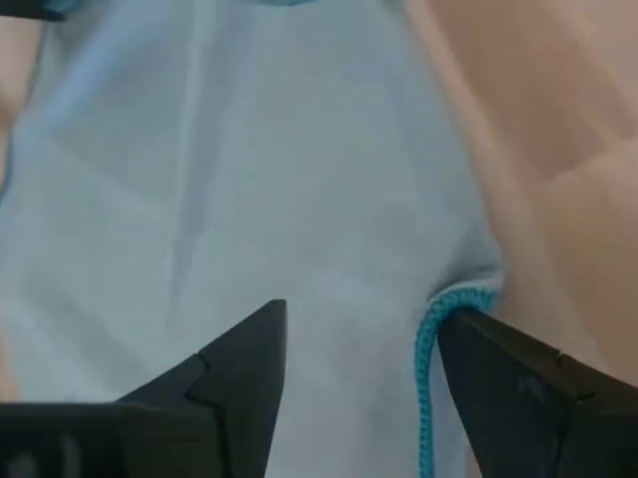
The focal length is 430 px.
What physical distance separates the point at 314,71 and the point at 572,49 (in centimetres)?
8.2

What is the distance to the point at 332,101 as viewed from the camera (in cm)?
15.2

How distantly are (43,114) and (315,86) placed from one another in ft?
0.685

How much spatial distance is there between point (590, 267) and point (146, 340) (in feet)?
0.616

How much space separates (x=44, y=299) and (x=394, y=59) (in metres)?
0.251

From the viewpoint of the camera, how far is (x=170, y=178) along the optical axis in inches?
7.89

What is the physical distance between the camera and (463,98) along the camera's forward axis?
0.421 ft

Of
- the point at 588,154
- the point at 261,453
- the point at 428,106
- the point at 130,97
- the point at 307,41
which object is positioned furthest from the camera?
the point at 130,97

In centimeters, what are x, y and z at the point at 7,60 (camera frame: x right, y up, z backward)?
(-22.0, 12.6, -30.4)

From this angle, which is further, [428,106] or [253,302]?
[253,302]

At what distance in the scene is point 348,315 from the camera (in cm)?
14.6

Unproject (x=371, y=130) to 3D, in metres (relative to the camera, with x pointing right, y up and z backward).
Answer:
(0.017, 0.036, -0.144)

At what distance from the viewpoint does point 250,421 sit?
0.072 metres

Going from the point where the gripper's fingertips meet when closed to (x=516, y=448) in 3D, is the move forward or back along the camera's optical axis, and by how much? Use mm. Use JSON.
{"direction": "back", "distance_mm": 39}

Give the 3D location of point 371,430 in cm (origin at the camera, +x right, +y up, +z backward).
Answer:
(1.7, -6.3, -14.2)

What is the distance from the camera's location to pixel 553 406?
0.061 metres

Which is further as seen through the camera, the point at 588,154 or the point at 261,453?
the point at 588,154

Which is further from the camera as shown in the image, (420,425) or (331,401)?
(331,401)

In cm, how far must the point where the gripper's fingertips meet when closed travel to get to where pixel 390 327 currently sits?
3.3

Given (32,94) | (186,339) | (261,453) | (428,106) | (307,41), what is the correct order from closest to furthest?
(261,453) → (428,106) → (307,41) → (186,339) → (32,94)

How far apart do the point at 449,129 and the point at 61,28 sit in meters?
0.253

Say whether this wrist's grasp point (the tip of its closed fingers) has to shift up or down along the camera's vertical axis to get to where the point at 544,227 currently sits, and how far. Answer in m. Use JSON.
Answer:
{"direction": "up", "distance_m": 0.022}

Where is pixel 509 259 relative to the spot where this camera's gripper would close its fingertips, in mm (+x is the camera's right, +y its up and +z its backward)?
(42, 13, -10)

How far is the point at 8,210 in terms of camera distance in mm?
298

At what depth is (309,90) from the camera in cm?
15.8

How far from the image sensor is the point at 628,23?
0.107 metres

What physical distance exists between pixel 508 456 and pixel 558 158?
78 millimetres
